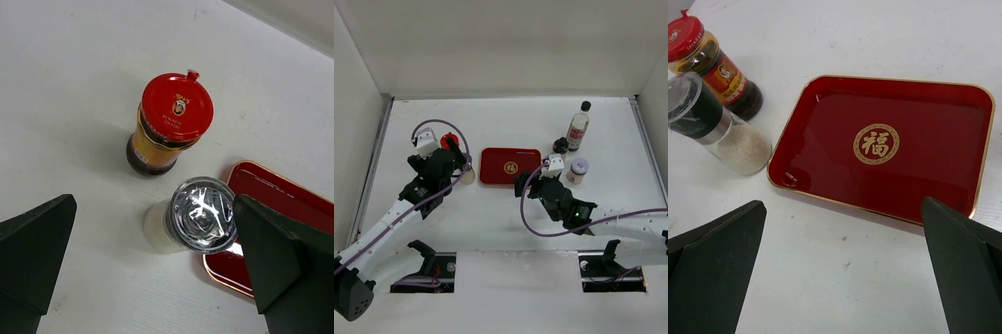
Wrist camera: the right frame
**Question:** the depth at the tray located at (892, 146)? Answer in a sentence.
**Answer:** It's about 12.4 inches away.

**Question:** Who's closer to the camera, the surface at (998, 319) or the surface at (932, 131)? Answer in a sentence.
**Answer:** That would be the surface at (998, 319).

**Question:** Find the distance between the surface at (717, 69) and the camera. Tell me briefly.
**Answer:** Looks like 13.7 inches.

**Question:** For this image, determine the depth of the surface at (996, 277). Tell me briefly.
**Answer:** Maybe 2.7 inches.

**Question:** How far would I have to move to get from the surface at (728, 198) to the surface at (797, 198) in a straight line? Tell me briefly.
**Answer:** Somewhere around 4.0 inches.

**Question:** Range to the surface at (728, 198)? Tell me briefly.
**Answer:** Maybe 14.6 inches.

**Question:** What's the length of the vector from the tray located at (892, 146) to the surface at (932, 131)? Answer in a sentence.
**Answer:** That's roughly 1.9 inches.

